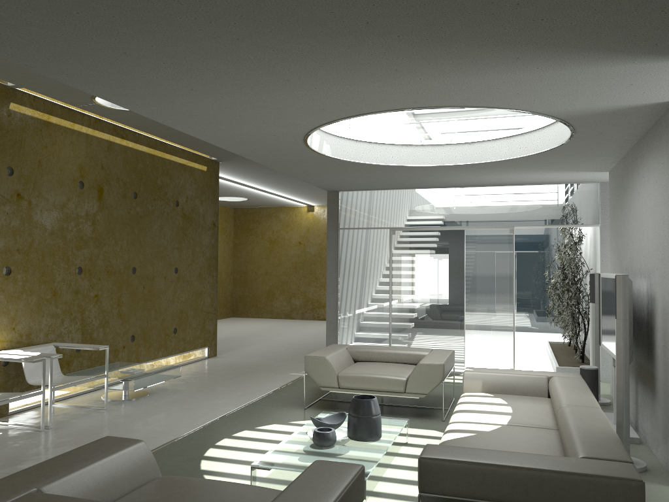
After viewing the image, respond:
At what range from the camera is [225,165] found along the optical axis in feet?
33.4

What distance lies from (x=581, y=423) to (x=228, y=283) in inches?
568

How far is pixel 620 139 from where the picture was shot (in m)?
5.31

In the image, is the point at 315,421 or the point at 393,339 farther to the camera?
the point at 393,339

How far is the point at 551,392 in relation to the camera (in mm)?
4644

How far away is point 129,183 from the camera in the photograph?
760 centimetres

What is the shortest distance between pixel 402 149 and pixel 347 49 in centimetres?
359

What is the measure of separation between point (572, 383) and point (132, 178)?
5851 mm

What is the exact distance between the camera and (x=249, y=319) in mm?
16813

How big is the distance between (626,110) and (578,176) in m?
3.19

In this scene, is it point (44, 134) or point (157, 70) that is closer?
point (157, 70)

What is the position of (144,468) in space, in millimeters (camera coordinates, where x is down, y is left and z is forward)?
(1123, 981, 2995)

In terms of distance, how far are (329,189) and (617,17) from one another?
6222 millimetres

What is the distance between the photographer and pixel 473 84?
12.4ft

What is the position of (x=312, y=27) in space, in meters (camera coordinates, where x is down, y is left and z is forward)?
(-1.11, 0.11, 2.88)

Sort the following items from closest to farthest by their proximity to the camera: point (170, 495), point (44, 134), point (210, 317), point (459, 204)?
point (170, 495) < point (44, 134) < point (459, 204) < point (210, 317)

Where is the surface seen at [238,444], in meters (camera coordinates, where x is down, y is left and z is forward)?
(1.64, 0.82, 4.91)

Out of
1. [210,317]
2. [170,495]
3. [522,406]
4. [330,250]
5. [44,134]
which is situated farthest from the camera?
[210,317]

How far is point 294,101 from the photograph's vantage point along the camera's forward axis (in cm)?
418

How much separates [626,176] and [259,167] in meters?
6.26

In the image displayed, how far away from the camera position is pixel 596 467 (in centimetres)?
272

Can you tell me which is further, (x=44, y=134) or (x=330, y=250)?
(x=330, y=250)

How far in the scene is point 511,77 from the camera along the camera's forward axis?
362 centimetres
